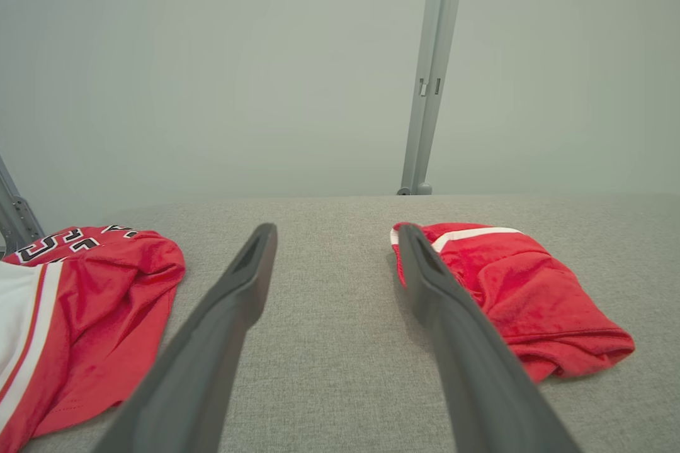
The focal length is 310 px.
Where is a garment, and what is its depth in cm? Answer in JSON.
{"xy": [568, 343], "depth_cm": 22.2}
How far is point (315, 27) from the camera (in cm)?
60.6
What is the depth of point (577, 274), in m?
0.319
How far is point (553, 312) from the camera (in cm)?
23.2
